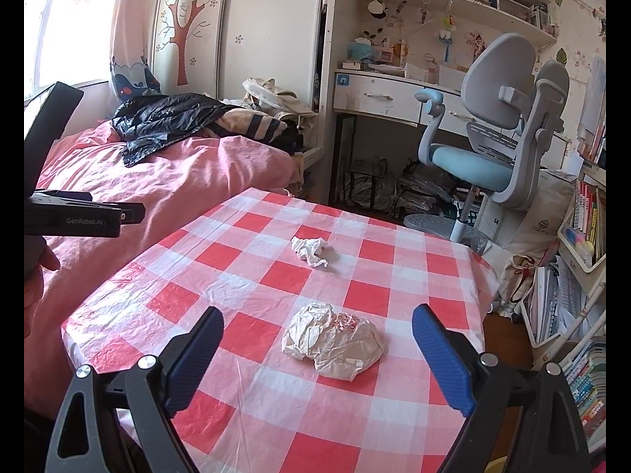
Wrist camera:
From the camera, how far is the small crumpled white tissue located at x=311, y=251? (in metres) 0.375 metres.
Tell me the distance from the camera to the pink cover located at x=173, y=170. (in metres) The pink cover located at x=173, y=170 sits about 0.541 metres away.
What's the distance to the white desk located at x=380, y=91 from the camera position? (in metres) Approximately 1.005 metres.
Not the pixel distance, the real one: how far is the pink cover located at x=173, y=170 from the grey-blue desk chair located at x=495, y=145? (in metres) Best guess: 0.881 metres.
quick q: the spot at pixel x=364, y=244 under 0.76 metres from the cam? yes
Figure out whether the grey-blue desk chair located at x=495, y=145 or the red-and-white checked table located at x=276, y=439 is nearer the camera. The red-and-white checked table is nearer.
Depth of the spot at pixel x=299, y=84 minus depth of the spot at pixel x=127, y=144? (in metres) 0.480 metres.
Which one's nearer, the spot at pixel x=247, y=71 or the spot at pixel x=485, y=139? the spot at pixel x=485, y=139
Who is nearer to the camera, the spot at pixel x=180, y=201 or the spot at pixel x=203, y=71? It looks like the spot at pixel x=180, y=201 is nearer.
